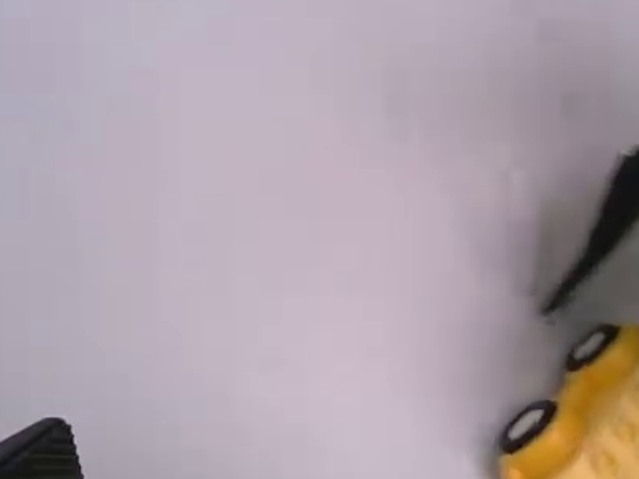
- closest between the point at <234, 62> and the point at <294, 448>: point at <294, 448>
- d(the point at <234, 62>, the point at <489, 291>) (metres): 0.15
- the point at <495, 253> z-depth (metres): 0.28
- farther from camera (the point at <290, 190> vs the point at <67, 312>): point at <290, 190>
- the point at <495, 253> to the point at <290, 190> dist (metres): 0.10
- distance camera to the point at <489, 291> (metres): 0.27
